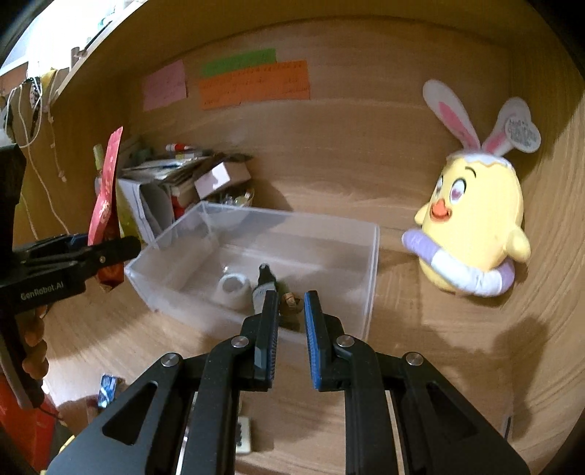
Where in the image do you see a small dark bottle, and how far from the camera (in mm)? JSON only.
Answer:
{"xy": [264, 283], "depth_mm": 231}

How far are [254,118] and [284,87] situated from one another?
75 millimetres

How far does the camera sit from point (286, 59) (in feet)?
0.851

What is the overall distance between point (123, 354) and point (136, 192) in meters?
0.243

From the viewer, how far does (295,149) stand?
34.7cm

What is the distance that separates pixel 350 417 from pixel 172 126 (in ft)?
1.706

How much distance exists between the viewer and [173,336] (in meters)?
0.226

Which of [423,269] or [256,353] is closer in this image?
[256,353]

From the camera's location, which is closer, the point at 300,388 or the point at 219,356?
the point at 219,356

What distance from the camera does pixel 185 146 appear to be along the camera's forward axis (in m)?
0.384

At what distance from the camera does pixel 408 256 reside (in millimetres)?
309

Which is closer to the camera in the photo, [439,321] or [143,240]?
[439,321]

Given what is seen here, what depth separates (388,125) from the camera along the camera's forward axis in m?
0.276

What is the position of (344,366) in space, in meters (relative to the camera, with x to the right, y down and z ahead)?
(0.019, 0.042, 0.067)

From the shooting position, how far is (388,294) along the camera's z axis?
0.847ft

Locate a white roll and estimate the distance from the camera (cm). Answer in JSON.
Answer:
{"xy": [234, 289], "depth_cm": 26.2}

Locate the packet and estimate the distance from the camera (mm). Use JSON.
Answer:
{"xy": [107, 190], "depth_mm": 129}

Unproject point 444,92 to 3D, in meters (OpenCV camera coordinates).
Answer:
(0.205, -0.199, 0.194)

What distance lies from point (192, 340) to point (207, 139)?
1.156 ft

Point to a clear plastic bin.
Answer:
[368, 278]

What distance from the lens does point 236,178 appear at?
356 mm
